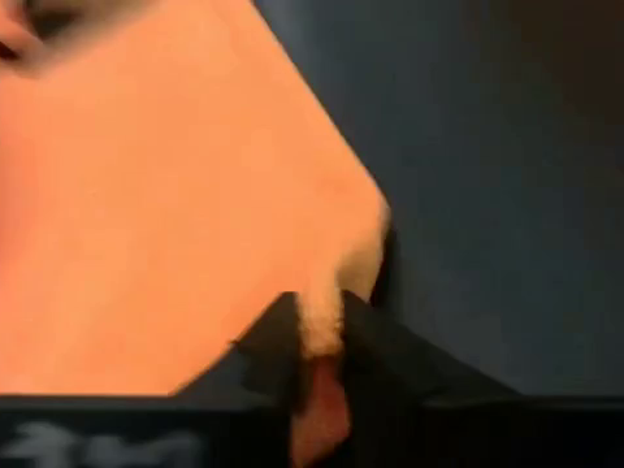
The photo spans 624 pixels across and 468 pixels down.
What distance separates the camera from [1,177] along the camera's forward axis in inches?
8.23

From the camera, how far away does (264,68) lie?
7.63 inches

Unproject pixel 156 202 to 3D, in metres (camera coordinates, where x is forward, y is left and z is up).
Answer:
(0.177, 0.068, 0.014)

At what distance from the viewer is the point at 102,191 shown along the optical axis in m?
0.189

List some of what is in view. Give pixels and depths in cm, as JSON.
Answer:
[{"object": "orange microfiber towel", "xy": [155, 222], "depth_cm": 17.2}]

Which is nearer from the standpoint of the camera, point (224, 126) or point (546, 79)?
point (546, 79)

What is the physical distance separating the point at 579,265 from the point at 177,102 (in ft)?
0.575

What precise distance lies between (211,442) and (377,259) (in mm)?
104

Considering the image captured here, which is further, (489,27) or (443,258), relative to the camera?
(489,27)

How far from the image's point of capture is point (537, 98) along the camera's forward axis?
5.67 inches

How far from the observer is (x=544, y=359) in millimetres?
108

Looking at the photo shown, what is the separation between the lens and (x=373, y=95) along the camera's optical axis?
0.548 feet

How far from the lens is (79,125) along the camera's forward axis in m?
0.210

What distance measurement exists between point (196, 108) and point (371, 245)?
0.113 meters

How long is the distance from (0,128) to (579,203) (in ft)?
0.908

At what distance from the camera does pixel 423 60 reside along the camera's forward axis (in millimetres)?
168

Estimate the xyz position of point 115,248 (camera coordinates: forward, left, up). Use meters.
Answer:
(0.172, 0.085, -0.006)

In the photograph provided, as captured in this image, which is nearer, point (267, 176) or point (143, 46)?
point (267, 176)
